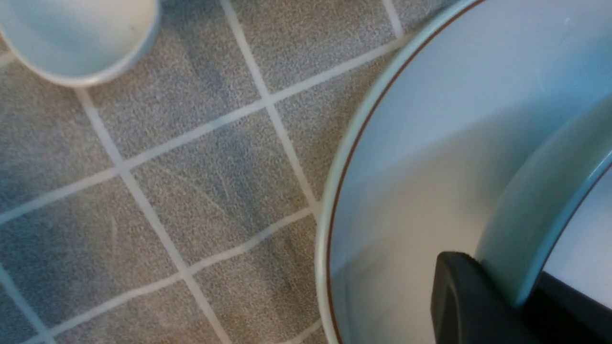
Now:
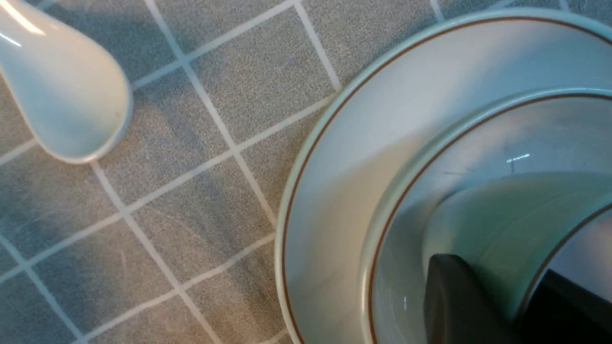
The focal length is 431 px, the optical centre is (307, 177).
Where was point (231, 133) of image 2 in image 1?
[265, 78]
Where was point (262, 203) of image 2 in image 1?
[296, 170]
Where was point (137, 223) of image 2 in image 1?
[138, 183]
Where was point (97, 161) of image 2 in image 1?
[90, 96]
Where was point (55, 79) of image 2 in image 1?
out of view
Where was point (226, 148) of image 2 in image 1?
[258, 97]
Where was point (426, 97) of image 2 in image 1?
[502, 54]
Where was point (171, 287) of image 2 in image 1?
[174, 270]
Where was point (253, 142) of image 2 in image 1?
[292, 92]
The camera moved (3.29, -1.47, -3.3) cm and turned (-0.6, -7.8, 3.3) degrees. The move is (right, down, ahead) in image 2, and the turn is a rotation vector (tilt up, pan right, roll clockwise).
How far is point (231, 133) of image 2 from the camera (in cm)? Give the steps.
Same point in image 1: (265, 78)
Lens distortion: small
With the camera's turn undone = (265, 78) rotated by (0.6, 7.8, -3.3) degrees = (318, 75)
Shift in x = 318 - 231 = 87 px
Pixels from centre = 318 - 307 = 11 px
Depth = (focal length * move right - pixels from centre * move ahead) / shift = (431 * 3.29 - 11 * (-3.3)) / 87 = (1417.99 - (-36.3)) / 87 = 1454.29 / 87 = 16.7 cm
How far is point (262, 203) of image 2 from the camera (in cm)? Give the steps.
Same point in image 1: (296, 170)
Lens distortion: small
With the camera's turn undone = (296, 170) rotated by (0.6, 7.8, -3.3) degrees = (354, 164)
Shift in x = 354 - 262 = 92 px
Pixels from centre = 354 - 307 = 47 px
Depth = (focal length * move right - pixels from centre * move ahead) / shift = (431 * 3.29 - 47 * (-3.3)) / 92 = (1417.99 - (-155.1)) / 92 = 1573.09 / 92 = 17.1 cm
